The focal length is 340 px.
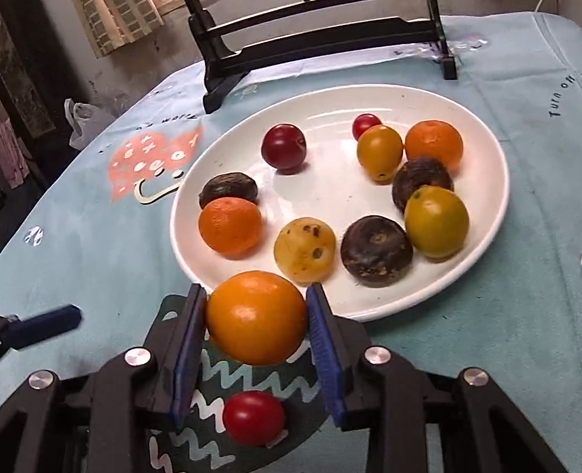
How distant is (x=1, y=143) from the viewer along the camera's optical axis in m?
1.341

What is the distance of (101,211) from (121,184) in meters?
0.047

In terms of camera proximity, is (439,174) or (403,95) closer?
(439,174)

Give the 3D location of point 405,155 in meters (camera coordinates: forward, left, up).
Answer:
(0.256, -0.094, 0.064)

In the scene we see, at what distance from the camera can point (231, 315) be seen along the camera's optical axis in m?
0.110

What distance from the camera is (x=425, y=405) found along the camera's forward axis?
0.069m

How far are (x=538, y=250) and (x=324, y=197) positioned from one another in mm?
163

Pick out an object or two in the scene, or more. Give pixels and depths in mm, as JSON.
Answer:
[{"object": "plate", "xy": [489, 158], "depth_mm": 203}, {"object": "orange", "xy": [257, 316], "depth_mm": 109}]

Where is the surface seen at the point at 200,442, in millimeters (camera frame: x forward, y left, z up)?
(161, 48, -119)

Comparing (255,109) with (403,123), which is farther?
(255,109)

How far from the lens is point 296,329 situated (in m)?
0.114

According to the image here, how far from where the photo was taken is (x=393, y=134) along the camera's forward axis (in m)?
0.233

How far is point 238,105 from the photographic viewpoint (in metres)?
0.423

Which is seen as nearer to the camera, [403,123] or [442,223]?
[442,223]

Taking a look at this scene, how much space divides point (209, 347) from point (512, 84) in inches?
15.13

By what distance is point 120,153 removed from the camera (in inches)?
16.75

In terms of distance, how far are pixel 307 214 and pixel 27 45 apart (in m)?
1.616

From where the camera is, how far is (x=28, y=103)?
1.222 m
